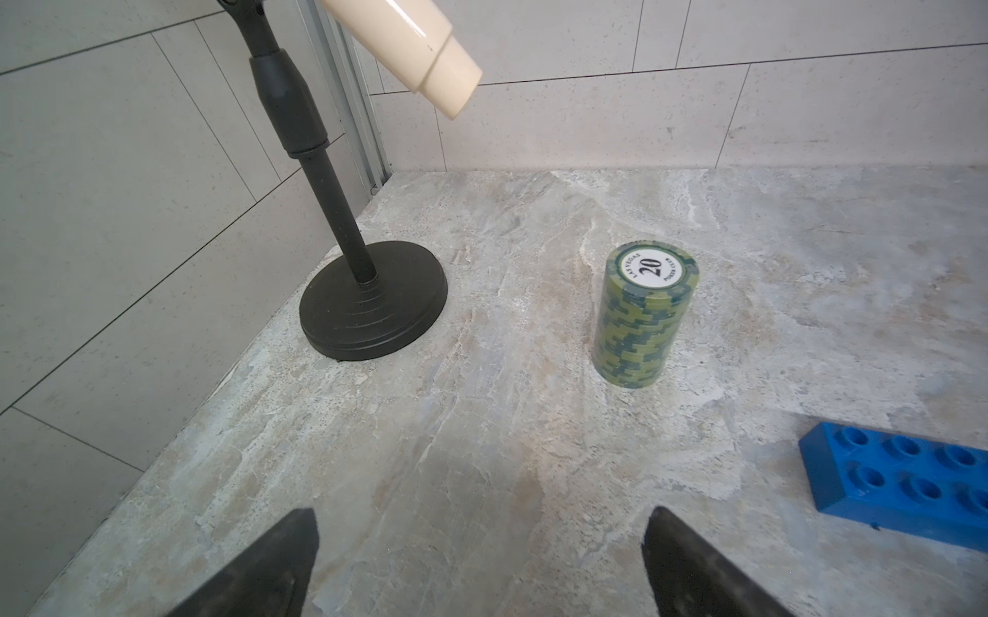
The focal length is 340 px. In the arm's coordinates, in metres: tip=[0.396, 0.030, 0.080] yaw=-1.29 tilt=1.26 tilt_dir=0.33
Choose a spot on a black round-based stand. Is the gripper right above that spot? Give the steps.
Black round-based stand: pixel (373, 302)
Where the gripper would land: (503, 578)
Gap right in the image ≈ -0.086 m
Gap up in the image ≈ 0.156 m
Image right, in the arm's axes = (cos(yaw), sin(yaw)) = (cos(-1.29), sin(-1.29)) = (0.277, -0.961)
Image up, in the arm's axes = (-sin(yaw), cos(yaw)) = (0.961, 0.277)
Move = gap right × image right + gap up × image up = -0.086 × (0.277, -0.961) + 0.156 × (0.961, 0.277) = (0.126, 0.126) m
Target = tip + move = (0.396, 0.030) + (0.126, 0.126) = (0.522, 0.156) m
Distance to move = √(0.126² + 0.126²) = 0.178 m
Lined up (within 0.02 m)? 0.178 ≥ 0.02, so no
